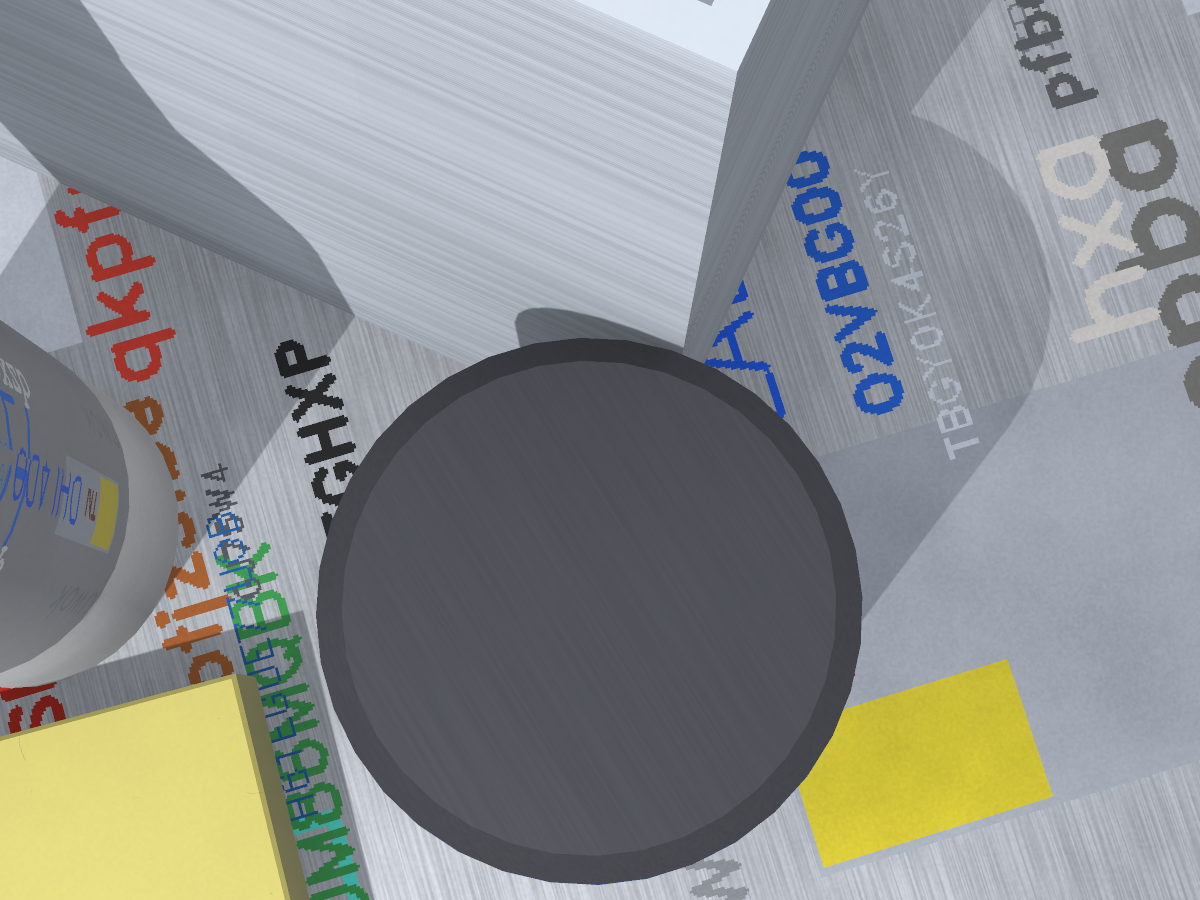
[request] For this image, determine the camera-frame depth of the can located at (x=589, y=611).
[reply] Close to 267 millimeters.
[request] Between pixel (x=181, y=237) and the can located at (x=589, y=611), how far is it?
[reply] I get 157 millimeters.
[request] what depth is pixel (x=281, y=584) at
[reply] Depth: 378 millimeters.
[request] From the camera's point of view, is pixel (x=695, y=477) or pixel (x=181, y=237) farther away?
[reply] Pixel (x=181, y=237) is deeper.
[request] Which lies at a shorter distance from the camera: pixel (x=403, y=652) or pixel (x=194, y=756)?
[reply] I'd say pixel (x=403, y=652).
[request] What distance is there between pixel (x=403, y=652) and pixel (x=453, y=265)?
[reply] Around 61 millimeters, point to point.
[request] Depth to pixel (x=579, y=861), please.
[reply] The depth is 263 millimeters.
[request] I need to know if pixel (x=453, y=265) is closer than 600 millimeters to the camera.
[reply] yes
